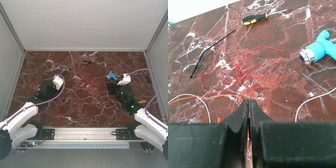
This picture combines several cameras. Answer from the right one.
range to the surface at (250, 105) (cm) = 11.9
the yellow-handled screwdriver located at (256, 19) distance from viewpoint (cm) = 42.9
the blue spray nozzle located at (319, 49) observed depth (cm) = 27.8
